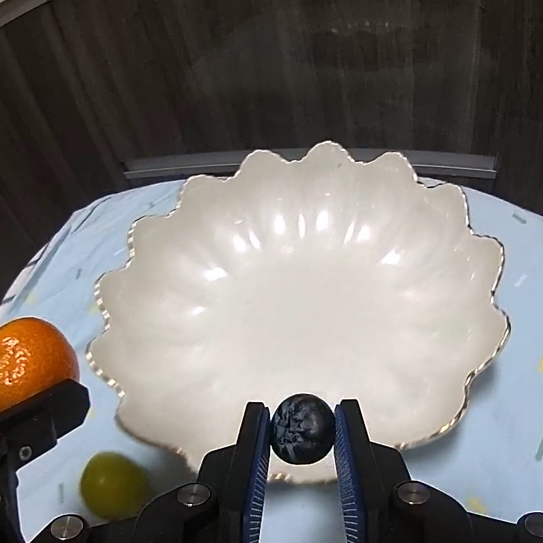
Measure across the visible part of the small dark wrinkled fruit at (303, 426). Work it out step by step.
Actual size ≈ 2.1 cm
Endpoints: (303, 394), (303, 464)
Apparent size = 464 − 394 = 70 px
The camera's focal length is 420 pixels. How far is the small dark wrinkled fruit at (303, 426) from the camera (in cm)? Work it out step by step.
Distance from the camera = focal length × actual size ÷ apparent size = 420 × 2.1 ÷ 70 = 12.6 cm
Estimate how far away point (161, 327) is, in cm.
32.2
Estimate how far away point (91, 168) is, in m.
0.66
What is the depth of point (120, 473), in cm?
23.4
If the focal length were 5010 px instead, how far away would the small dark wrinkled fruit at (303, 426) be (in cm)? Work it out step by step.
Distance from the camera = focal length × actual size ÷ apparent size = 5010 × 2.1 ÷ 70 = 150.3 cm
